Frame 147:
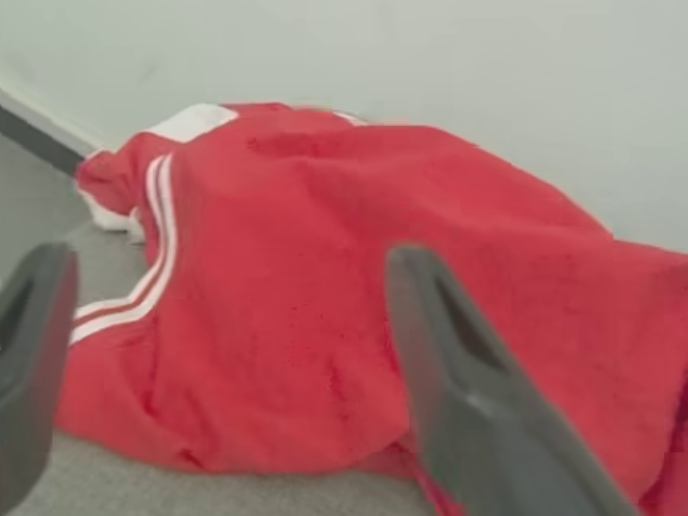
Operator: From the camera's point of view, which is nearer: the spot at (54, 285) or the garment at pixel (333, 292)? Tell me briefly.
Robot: The spot at (54, 285).
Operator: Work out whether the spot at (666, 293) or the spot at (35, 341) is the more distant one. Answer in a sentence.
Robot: The spot at (666, 293) is further.
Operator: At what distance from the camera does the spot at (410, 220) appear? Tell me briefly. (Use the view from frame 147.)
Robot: 28.5 centimeters or so.
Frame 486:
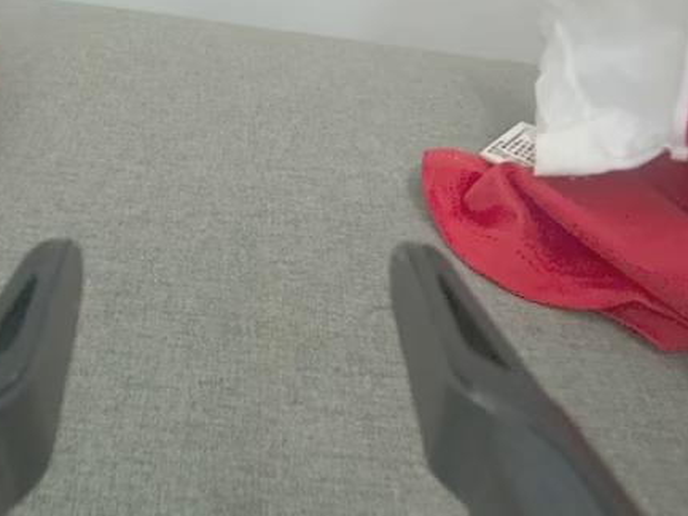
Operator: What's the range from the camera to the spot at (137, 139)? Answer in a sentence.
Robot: Its depth is about 29.0 centimeters.
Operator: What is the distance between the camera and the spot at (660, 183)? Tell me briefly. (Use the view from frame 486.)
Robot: About 27.4 centimeters.
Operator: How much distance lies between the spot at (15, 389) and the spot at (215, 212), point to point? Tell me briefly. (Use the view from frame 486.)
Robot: Somewhere around 18.8 centimeters.
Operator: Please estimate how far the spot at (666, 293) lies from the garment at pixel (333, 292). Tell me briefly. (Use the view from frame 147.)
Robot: approx 11.3 centimeters
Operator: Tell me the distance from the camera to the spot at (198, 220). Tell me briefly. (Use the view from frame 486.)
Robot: Looks like 25.7 centimeters.
